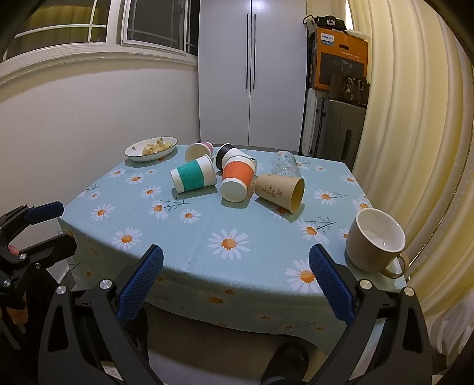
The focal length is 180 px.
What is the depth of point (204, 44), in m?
1.238
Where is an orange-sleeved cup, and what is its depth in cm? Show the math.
Position in the image: (239, 170)
Opposite edges: (222, 173), (250, 183)
Span in the image = sqrt((250 - 222)^2 + (183 - 173)^2) = 30 px
True span ≈ 6.1 cm
Distance from the camera = focal length * true span / span in the image = 180 * 6.1 / 30 = 36.6 cm
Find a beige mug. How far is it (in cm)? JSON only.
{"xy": [376, 238], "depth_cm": 23.8}
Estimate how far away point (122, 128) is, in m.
0.806
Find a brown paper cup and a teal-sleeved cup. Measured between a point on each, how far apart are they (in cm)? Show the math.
Brown paper cup: pixel (282, 190), depth ≈ 32.7 cm
Teal-sleeved cup: pixel (196, 174), depth ≈ 38.1 cm
Gap across the image ≈ 17.2 cm
Depth gap = 38.1 - 32.7 = 5.4 cm
Straight-line distance = sqrt(gap across the image^2 + depth gap^2) = sqrt(17.2^2 + 5.4^2) = 18.0 cm
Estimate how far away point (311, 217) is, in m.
0.338
